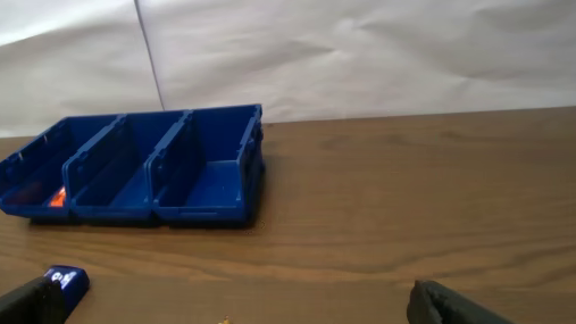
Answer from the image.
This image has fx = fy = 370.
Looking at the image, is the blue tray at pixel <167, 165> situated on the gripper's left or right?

Left

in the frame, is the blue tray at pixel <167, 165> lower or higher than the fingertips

Higher

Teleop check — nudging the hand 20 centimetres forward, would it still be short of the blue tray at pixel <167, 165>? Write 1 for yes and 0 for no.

1

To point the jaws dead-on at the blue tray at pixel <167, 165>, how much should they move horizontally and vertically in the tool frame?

Left: 8.7 centimetres and down: 12.1 centimetres

